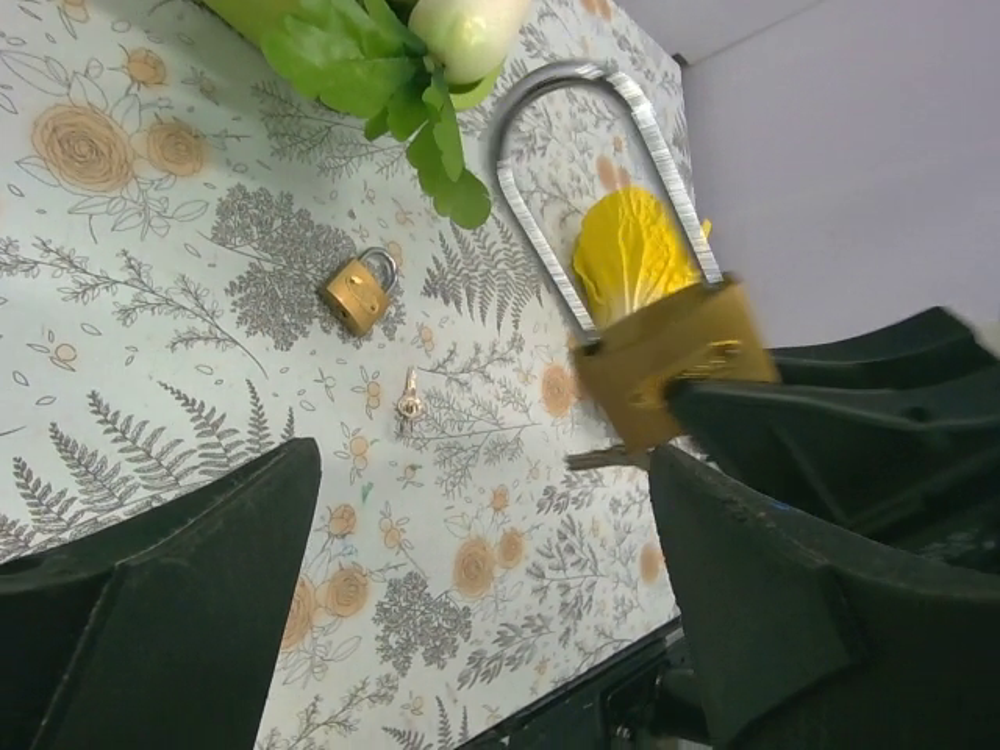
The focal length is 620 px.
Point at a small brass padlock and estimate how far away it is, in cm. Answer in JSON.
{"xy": [360, 300], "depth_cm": 36.2}
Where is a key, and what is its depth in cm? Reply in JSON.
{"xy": [408, 407], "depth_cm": 39.4}
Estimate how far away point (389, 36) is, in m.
0.299
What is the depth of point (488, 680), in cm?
42.1
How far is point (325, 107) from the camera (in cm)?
37.4
